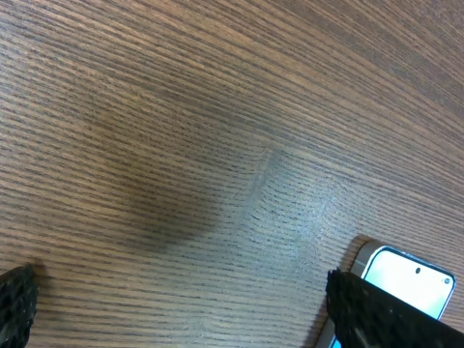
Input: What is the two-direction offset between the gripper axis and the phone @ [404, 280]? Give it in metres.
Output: right by 0.109 m, then down by 0.044 m
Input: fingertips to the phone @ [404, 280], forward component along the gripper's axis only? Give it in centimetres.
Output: 4.6 cm
